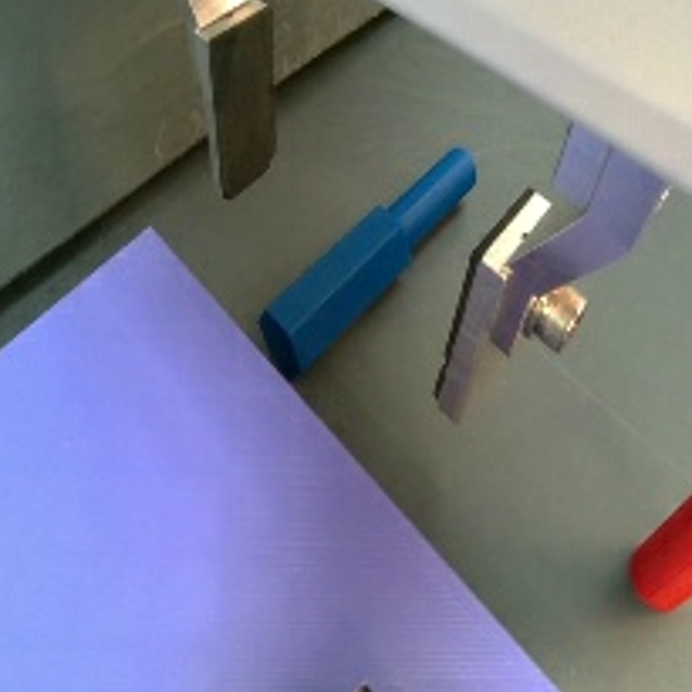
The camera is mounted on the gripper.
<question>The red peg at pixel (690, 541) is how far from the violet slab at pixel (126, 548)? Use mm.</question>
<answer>133 mm.</answer>
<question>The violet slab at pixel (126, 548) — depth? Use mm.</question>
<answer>99 mm.</answer>
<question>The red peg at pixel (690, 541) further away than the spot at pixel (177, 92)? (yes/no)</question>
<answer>No.</answer>
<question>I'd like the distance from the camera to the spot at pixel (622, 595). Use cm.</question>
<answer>15.6 cm.</answer>
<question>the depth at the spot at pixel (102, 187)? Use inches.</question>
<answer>8.1 in.</answer>
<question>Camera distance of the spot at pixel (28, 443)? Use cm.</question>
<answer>10.8 cm.</answer>
